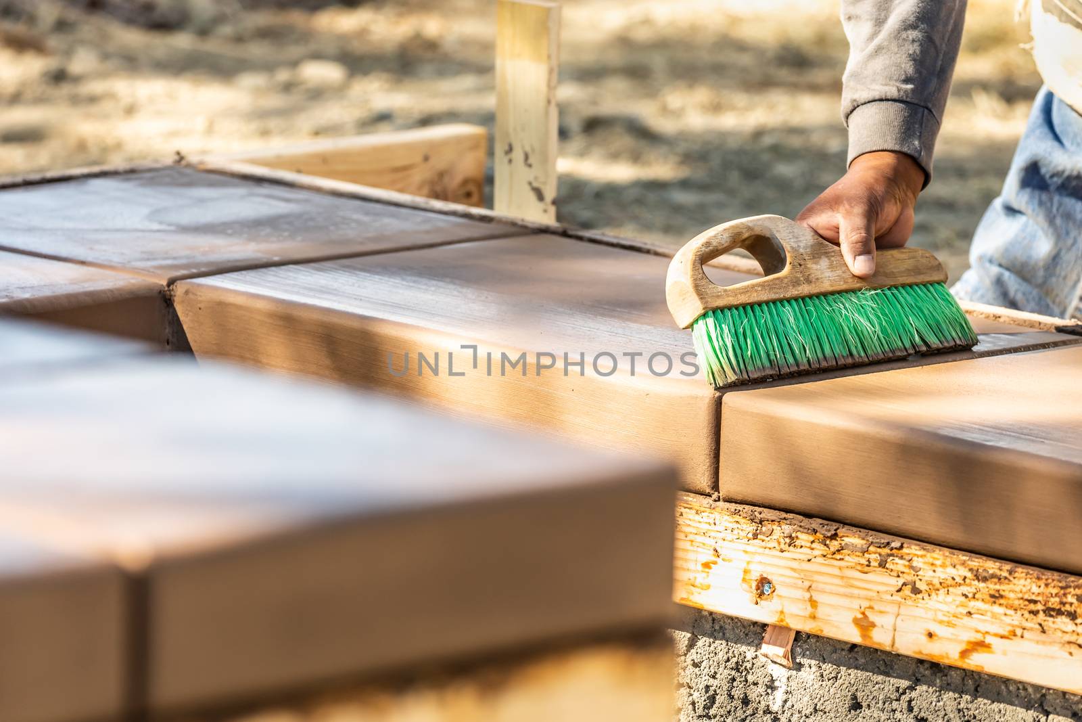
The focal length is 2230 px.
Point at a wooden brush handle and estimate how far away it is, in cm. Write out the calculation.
Position in the image: (782, 267)
Opposite edges: (670, 272), (938, 261)
Size in the image = sqrt((938 - 670)^2 + (272 - 261)^2) = 268 px
Real size ≈ 25.6 cm
Distance = focal length * real size / size in the image = 2230 * 25.6 / 268 = 213.0 cm
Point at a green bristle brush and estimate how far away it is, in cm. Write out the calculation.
Position in the image: (809, 304)
Opposite edges: (665, 296), (964, 315)
Size in the image = sqrt((964 - 665)^2 + (315 - 296)^2) = 300 px
Real size ≈ 28.5 cm
Distance = focal length * real size / size in the image = 2230 * 28.5 / 300 = 211.8 cm
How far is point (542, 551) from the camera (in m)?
1.254
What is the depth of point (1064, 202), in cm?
295.7
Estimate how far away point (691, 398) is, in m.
2.019
